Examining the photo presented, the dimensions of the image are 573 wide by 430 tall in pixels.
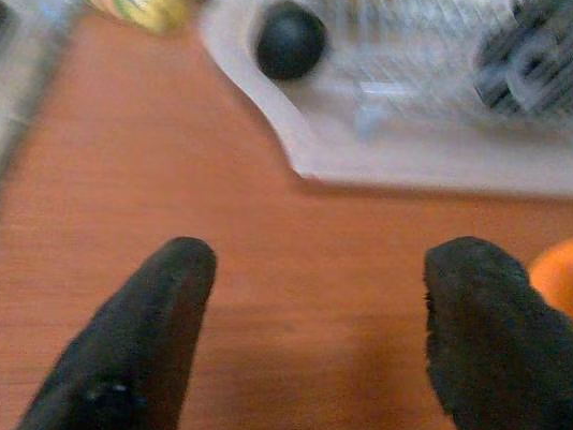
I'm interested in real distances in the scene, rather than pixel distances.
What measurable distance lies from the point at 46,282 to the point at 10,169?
0.238 ft

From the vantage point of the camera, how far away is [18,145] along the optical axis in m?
0.211

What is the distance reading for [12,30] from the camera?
0.293m

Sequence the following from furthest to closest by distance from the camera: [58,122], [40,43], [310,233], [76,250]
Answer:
[40,43] → [58,122] → [310,233] → [76,250]

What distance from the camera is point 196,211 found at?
0.195m

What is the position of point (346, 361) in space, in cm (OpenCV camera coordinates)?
(2.1, 5.2, 15.1)

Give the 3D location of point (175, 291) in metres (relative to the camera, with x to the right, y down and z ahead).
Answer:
(-0.020, 0.014, 0.077)

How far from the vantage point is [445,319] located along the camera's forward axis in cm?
8.5

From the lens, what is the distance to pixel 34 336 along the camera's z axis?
0.140 meters

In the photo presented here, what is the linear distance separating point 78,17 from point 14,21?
4.6cm

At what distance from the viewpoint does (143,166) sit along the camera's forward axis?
21.3 centimetres

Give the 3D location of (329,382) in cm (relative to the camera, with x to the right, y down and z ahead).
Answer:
(1.4, 5.6, 14.5)

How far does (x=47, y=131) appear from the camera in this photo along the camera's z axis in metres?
0.223

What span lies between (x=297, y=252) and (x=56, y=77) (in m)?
0.196

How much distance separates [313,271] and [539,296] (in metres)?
0.114

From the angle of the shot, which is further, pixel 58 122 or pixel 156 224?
pixel 58 122

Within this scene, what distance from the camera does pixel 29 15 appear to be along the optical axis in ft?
1.031

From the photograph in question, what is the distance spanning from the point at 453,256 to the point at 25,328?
135 mm

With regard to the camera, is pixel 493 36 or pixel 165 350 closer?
pixel 165 350

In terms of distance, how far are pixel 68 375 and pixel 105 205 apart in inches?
5.51

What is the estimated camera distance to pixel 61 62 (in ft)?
0.921

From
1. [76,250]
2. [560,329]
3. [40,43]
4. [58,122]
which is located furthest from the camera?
[40,43]

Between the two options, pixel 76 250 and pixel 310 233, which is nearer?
pixel 76 250
